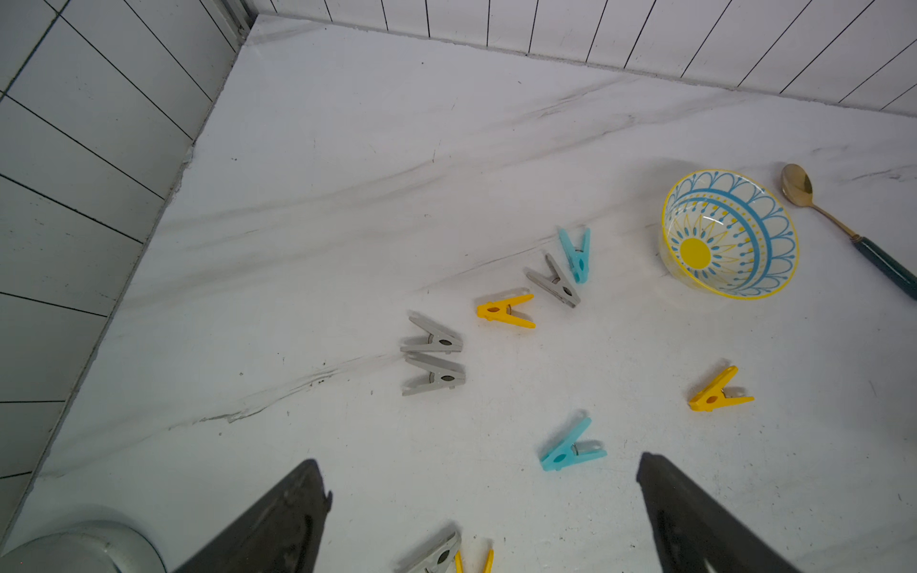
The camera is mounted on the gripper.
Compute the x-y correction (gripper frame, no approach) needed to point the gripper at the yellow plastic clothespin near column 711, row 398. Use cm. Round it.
22 centimetres to the right and 13 centimetres down
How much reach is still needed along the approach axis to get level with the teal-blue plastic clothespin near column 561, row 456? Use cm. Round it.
12 centimetres
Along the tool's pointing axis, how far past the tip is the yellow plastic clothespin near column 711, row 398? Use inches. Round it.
6 inches
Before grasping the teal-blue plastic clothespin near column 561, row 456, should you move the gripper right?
yes
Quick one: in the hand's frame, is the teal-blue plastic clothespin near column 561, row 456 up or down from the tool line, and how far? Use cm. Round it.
15 centimetres down
